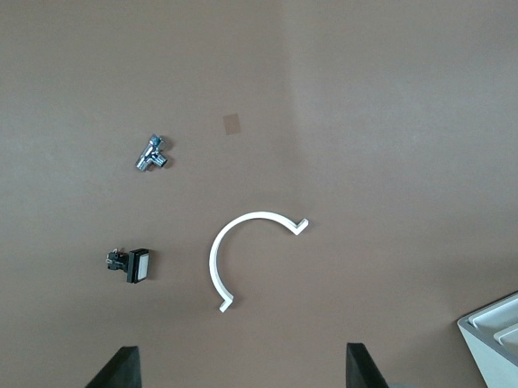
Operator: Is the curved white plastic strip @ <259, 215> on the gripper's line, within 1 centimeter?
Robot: No
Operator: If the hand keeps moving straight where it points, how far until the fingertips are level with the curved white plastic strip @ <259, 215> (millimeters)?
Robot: 390 millimeters forward.
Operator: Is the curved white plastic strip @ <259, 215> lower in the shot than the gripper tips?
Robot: No.
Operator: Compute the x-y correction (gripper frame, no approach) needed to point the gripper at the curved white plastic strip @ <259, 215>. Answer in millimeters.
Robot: 3 millimeters left, 35 millimeters up.
